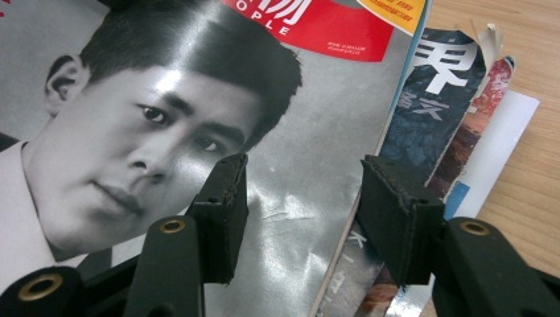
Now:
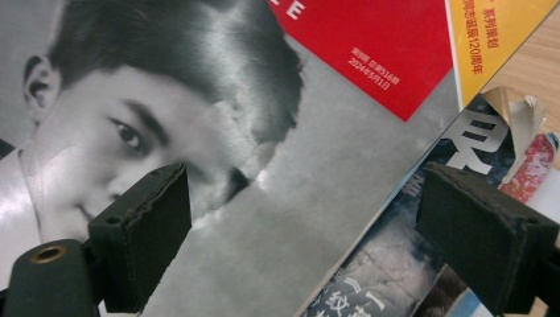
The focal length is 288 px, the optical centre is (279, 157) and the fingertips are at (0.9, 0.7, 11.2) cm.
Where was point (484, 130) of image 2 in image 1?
[456, 56]
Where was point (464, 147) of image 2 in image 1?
[443, 69]
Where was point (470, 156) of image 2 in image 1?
[449, 75]
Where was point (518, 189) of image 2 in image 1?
[487, 101]
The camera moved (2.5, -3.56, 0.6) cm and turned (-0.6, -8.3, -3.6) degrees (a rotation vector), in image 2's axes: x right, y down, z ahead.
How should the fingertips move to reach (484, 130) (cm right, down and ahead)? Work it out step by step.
Same point in image 1: (456, 56)
Lens distortion: small
With the camera's turn undone = (456, 56) rotated by (0.6, 8.3, 3.6) degrees = (528, 55)
Parallax in y = 55 - 130 = -75 px
Pixels from centre = 55 - 157 = -102 px
Depth = (focal length · move down - pixels from centre · move ahead) / parallax = (288 · (-3.56) - (-102) · 0.6) / (-75) = (-1025.28 - (-61.2)) / (-75) = -964.08 / (-75) = 12.9 cm
Right of the camera = (x - centre x) · depth / focal length = (484 - 279) · 12.9 / 288 = 9.2 cm
Down from the camera = (y - centre y) · depth / focal length = (130 - 157) · 12.9 / 288 = -1.2 cm
Offset = (right, down, depth) - fingertips = (9.2, -1.2, 12.9) - (0.9, 0.7, 11.2) = (8.3, -1.9, 1.7) cm
Between the fingers? no
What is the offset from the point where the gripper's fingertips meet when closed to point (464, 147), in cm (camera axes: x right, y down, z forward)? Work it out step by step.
Same point in image 1: (443, 69)
Lens distortion: small
With the camera's turn undone = (443, 69) rotated by (0.6, 8.3, 3.6) degrees = (511, 69)
Parallax in y = 69 - 147 = -78 px
Pixels from centre = 69 - 157 = -88 px
Depth = (focal length · move down - pixels from centre · move ahead) / parallax = (288 · (-3.56) - (-88) · 0.6) / (-78) = (-1025.28 - (-52.8)) / (-78) = -972.48 / (-78) = 12.5 cm
Right of the camera = (x - centre x) · depth / focal length = (464 - 279) · 12.5 / 288 = 8.0 cm
Down from the camera = (y - centre y) · depth / focal length = (147 - 157) · 12.5 / 288 = -0.4 cm
Offset = (right, down, depth) - fingertips = (8.0, -0.4, 12.5) - (0.9, 0.7, 11.2) = (7.1, -1.1, 1.3) cm
Between the fingers? no
